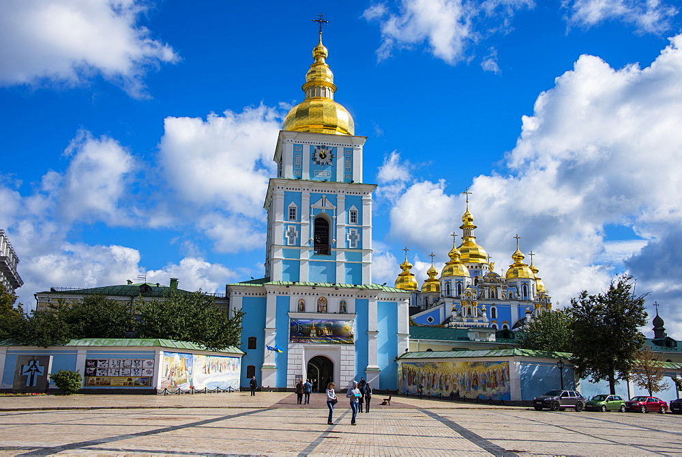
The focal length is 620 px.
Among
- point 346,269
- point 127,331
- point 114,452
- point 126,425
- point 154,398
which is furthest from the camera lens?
point 346,269

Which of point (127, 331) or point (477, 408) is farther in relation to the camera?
point (127, 331)

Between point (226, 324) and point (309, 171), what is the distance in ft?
42.2

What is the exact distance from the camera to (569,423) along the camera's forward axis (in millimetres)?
20844

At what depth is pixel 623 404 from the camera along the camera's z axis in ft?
101

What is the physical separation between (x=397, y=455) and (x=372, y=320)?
97.6ft

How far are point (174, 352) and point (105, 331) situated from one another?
7.00 m

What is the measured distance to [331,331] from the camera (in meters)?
40.9

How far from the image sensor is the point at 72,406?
847 inches

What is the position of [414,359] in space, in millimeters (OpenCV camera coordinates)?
(4739, 8463, 39781)

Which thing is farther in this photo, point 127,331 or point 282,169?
point 282,169

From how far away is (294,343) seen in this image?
40.4m

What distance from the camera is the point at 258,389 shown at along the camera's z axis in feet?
130

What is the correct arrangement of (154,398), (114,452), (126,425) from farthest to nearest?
(154,398), (126,425), (114,452)

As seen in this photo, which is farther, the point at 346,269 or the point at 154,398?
the point at 346,269

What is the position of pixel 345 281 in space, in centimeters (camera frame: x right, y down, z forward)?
(31, 369, 4272)

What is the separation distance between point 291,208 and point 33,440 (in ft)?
105

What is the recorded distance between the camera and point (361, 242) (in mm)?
43656

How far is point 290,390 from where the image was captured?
131 ft

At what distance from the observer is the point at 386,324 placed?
42375mm

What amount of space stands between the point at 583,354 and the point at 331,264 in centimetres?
1714

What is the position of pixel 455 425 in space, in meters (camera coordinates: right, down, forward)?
(3.56, 6.12, 19.17)

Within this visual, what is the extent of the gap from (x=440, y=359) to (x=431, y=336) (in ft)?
59.3
